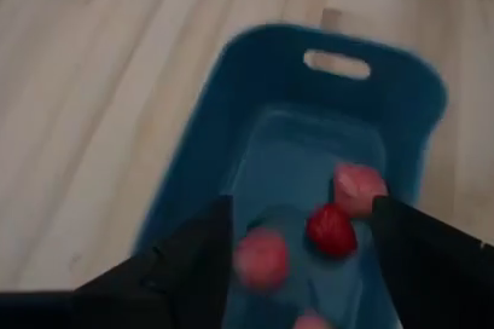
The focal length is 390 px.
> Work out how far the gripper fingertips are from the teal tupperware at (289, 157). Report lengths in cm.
11.0
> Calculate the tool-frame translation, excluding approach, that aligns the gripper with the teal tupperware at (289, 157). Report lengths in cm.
right by 0.1; down by 2.4
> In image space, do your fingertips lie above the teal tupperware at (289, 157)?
no
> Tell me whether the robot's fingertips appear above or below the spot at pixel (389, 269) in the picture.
above
